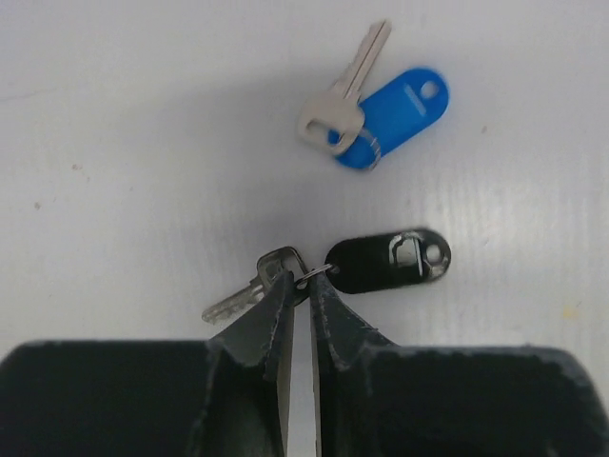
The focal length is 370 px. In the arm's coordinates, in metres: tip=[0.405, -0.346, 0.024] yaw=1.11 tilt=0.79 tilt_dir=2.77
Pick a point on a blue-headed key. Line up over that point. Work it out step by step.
Blue-headed key: pixel (404, 107)
Spot straight below the gripper: (305, 277)
Error right in the image: about 0.037 m
Error up in the image: about 0.064 m
Image right, in the arm's axes = (cos(yaw), sin(yaw)) = (cos(1.11), sin(1.11)) = (0.445, 0.896)
Image up, in the arm's axes = (-sin(yaw), cos(yaw)) = (-0.896, 0.445)
Move = error right * image right + error up * image up = 0.037 * (0.445, 0.896) + 0.064 * (-0.896, 0.445) = (-0.041, 0.062) m
Goal = tip + move = (0.405, -0.346) + (-0.041, 0.062) = (0.364, -0.284) m
Length of the move = sqrt((-0.041)^2 + 0.062^2) = 0.074 m
Lined up before moving (within 0.02 m)? 0.074 >= 0.02, so no
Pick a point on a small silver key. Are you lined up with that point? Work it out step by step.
Small silver key: pixel (271, 264)
Spot straight below the gripper: (305, 277)
Error right in the image: about -0.014 m
Error up in the image: about 0.004 m
Image right, in the arm's axes = (cos(yaw), sin(yaw)) = (cos(1.11), sin(1.11)) = (0.445, 0.896)
Image up, in the arm's axes = (-sin(yaw), cos(yaw)) = (-0.896, 0.445)
Move = error right * image right + error up * image up = -0.014 * (0.445, 0.896) + 0.004 * (-0.896, 0.445) = (-0.010, -0.011) m
Goal = tip + move = (0.405, -0.346) + (-0.010, -0.011) = (0.395, -0.357) m
Length of the move = sqrt((-0.010)^2 + (-0.011)^2) = 0.015 m
Lined up (within 0.02 m)? 0.015 < 0.02, so yes
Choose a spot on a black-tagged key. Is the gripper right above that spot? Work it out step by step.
Black-tagged key: pixel (387, 261)
Spot straight below the gripper: (305, 277)
Error right in the image: about 0.032 m
Error up in the image: about 0.007 m
Image right, in the arm's axes = (cos(yaw), sin(yaw)) = (cos(1.11), sin(1.11)) = (0.445, 0.896)
Image up, in the arm's axes = (-sin(yaw), cos(yaw)) = (-0.896, 0.445)
Move = error right * image right + error up * image up = 0.032 * (0.445, 0.896) + 0.007 * (-0.896, 0.445) = (0.008, 0.032) m
Goal = tip + move = (0.405, -0.346) + (0.008, 0.032) = (0.413, -0.314) m
Length of the move = sqrt(0.008^2 + 0.032^2) = 0.033 m
Lined up (within 0.02 m)? 0.033 >= 0.02, so no
